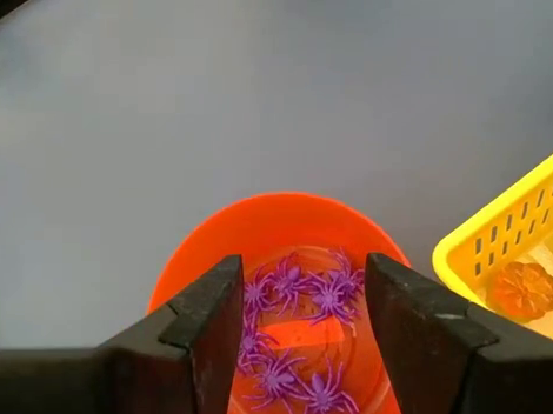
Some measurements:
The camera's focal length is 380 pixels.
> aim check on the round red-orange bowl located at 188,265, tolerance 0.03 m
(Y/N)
N
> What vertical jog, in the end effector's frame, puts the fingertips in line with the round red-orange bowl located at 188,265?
down by 3.2 cm
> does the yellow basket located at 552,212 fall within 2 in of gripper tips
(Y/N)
N
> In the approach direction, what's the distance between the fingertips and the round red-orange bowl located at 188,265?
~6.7 cm
